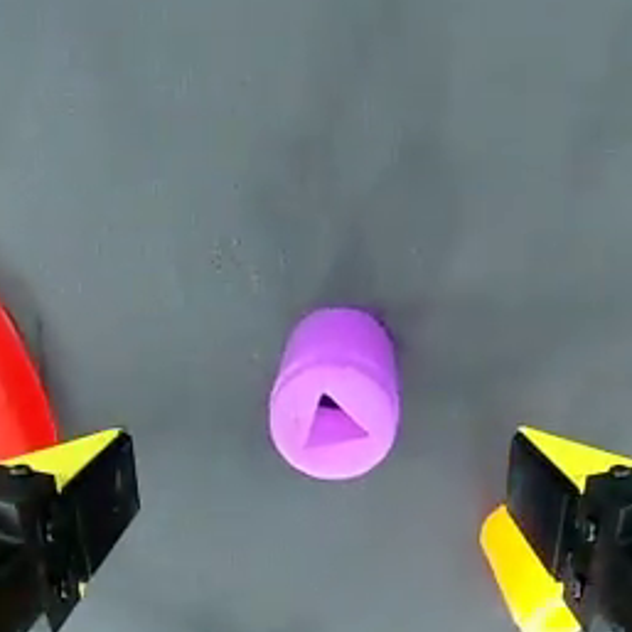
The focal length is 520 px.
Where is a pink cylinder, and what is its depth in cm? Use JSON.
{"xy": [338, 394], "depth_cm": 12.0}
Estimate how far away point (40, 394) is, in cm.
17.3
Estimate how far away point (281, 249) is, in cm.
16.5
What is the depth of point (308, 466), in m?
0.120
